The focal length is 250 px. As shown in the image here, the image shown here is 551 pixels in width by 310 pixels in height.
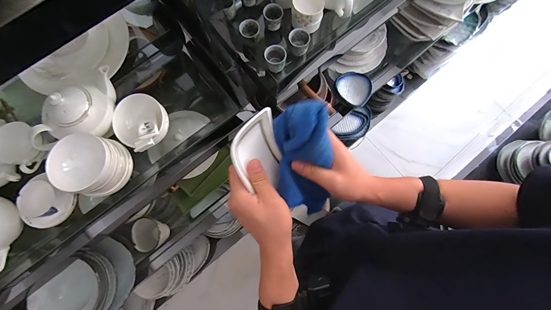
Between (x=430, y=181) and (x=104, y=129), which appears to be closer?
(x=430, y=181)

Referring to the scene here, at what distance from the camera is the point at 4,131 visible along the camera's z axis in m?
0.49

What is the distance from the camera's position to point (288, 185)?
0.35 metres

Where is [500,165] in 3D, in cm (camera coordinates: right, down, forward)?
(121.8, 5.5, 135.4)

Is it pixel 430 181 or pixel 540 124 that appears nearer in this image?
pixel 430 181

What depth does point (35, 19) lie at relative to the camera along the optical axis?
40.5 cm

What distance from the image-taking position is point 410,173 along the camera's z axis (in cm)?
153.0

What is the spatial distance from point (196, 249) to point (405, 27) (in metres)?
1.34

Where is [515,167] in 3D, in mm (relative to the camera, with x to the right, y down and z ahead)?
(1244, 66, 1296)

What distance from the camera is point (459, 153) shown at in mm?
1695

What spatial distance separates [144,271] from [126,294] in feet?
0.28

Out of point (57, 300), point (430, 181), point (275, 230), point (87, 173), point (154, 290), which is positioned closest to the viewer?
point (275, 230)

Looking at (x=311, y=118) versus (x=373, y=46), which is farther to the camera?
(x=373, y=46)

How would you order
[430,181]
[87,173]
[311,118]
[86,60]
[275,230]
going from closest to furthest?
[311,118], [275,230], [430,181], [87,173], [86,60]

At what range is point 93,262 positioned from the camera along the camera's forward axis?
73.2 centimetres

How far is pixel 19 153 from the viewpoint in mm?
501

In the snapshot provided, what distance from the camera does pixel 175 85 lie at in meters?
1.06

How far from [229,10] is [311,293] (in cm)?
63.8

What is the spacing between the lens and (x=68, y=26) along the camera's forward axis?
0.45 m

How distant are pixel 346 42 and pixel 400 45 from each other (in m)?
0.52

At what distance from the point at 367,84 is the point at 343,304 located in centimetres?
81.1

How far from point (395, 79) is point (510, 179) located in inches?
32.30

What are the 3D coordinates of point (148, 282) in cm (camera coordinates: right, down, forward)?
(-54.6, 54.8, 107.5)
